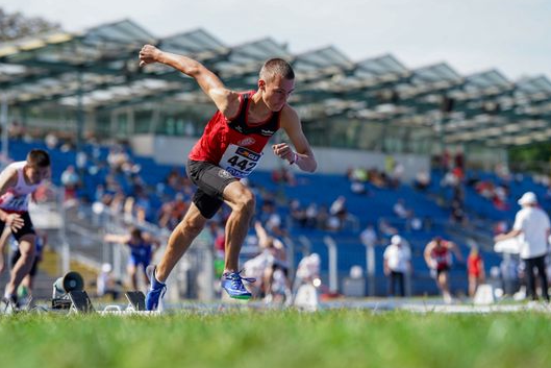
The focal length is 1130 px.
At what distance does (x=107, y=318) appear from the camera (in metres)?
7.83

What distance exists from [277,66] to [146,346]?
14.9 ft

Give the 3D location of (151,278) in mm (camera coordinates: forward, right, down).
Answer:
(10461, -1154, 882)

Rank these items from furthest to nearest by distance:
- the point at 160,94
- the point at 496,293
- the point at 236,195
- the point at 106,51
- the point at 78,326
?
the point at 160,94 → the point at 106,51 → the point at 496,293 → the point at 236,195 → the point at 78,326

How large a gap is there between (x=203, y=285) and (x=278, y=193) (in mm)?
16531

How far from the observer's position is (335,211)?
43065 millimetres

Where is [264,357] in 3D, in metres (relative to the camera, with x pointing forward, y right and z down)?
(4.75, -0.05, 0.73)

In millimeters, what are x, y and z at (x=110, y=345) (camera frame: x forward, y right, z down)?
(5547, -813, 797)

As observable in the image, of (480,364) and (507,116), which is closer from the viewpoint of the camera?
(480,364)

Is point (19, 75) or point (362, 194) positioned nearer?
point (19, 75)

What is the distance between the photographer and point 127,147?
48702 mm

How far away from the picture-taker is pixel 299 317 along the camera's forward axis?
7552 mm

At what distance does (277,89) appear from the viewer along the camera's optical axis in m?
9.41

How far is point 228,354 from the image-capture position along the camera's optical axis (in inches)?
196

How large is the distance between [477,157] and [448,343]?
65010mm

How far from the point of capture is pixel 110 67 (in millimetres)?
38745

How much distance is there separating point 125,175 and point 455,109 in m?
19.6

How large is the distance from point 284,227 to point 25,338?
33174 millimetres

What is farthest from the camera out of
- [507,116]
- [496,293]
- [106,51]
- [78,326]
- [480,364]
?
[507,116]

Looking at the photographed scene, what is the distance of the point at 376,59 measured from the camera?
4350 cm

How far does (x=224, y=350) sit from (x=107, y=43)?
32107 mm

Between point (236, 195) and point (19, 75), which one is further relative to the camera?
point (19, 75)

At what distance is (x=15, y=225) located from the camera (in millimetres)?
12392
